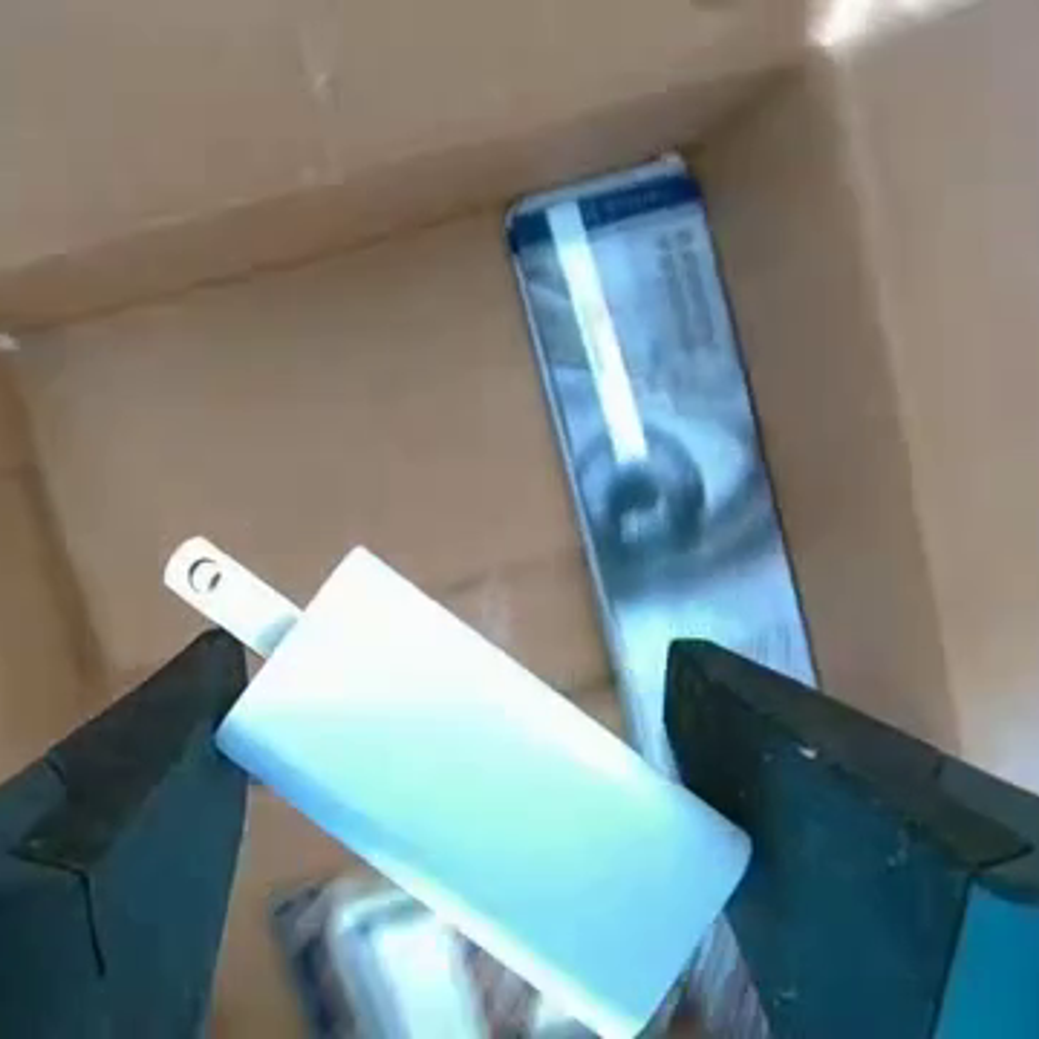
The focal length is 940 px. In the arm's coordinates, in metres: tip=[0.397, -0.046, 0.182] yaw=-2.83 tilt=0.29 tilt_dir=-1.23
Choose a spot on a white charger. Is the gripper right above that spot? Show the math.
White charger: at (477, 766)
Where the gripper would land: (476, 681)
Error right in the picture ≈ -0.002 m
Error up in the picture ≈ -0.002 m
Picture right, in the arm's axes = (cos(yaw), sin(yaw)) = (cos(-2.83), sin(-2.83)) = (-0.952, -0.307)
Picture up, in the arm's axes = (-sin(yaw), cos(yaw)) = (0.307, -0.952)
Move = error right * picture right + error up * picture up = -0.002 * (-0.952, -0.307) + (-0.002) * (0.307, -0.952) = (0.001, 0.003) m
New position = tip + move = (0.397, -0.046) + (0.001, 0.003) = (0.398, -0.043) m
Length of the move = sqrt(0.001^2 + 0.003^2) = 0.003 m
Lined up (within 0.02 m)? 0.003 < 0.02, so yes
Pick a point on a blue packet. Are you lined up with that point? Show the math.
Blue packet: at (650, 434)
Where the gripper would land: (476, 681)
Error right in the picture ≈ 0.066 m
Error up in the picture ≈ 0.035 m
Picture right, in the arm's axes = (cos(yaw), sin(yaw)) = (cos(-2.83), sin(-2.83)) = (-0.952, -0.307)
Picture up, in the arm's axes = (-sin(yaw), cos(yaw)) = (0.307, -0.952)
Move = error right * picture right + error up * picture up = 0.066 * (-0.952, -0.307) + 0.035 * (0.307, -0.952) = (-0.052, -0.054) m
New position = tip + move = (0.397, -0.046) + (-0.052, -0.054) = (0.345, -0.100) m
Length of the move = sqrt((-0.052)^2 + (-0.054)^2) = 0.075 m
Lined up (within 0.02 m)? 0.075 >= 0.02, so no
